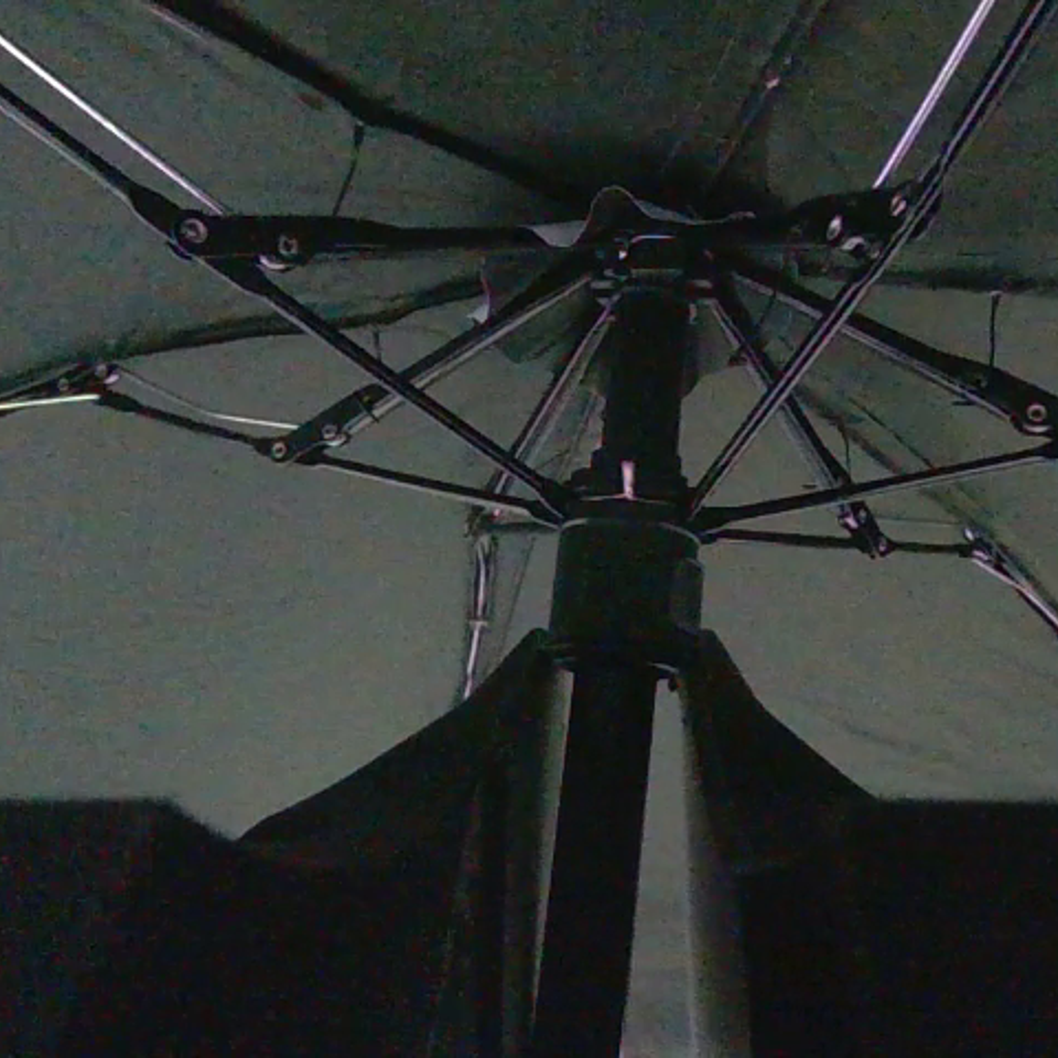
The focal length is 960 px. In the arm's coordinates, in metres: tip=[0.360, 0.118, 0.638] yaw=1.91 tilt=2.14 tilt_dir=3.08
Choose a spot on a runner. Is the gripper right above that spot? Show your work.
Runner: pixel (627, 574)
Going straight down, the gripper lands at: (621, 645)
Error right in the picture ≈ 0.005 m
Error up in the picture ≈ 0.006 m
Picture right, in the arm's axes = (cos(yaw), sin(yaw)) = (cos(1.91), sin(1.91)) = (-0.333, 0.943)
Picture up, in the arm's axes = (-sin(yaw), cos(yaw)) = (-0.943, -0.333)
Move = error right × picture right + error up × picture up = 0.005 × (-0.333, 0.943) + 0.006 × (-0.943, -0.333) = (-0.007, 0.003) m
Goal = tip + move = (0.360, 0.118) + (-0.007, 0.003) = (0.353, 0.121) m
Length of the move = √((-0.007)² + 0.003²) = 0.008 m
Lined up (within 0.02 m)? 0.008 < 0.02, so yes
